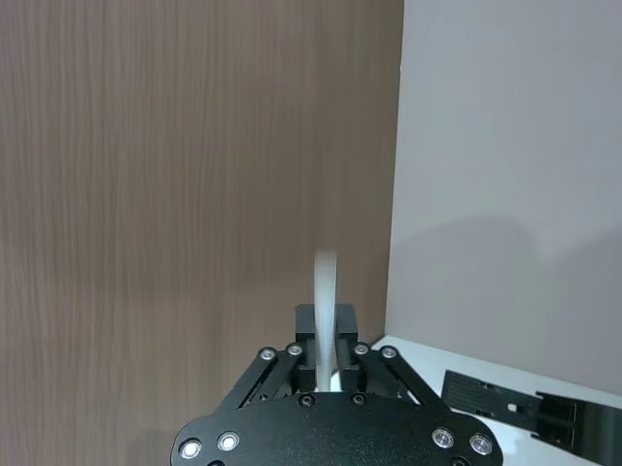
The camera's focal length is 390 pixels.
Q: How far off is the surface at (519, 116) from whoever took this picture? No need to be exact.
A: 56 cm
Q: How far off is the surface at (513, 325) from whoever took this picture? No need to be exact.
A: 59 cm
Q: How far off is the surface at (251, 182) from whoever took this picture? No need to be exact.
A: 38 cm
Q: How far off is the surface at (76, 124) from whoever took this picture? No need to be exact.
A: 24 cm
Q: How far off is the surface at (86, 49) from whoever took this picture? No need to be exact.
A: 24 cm
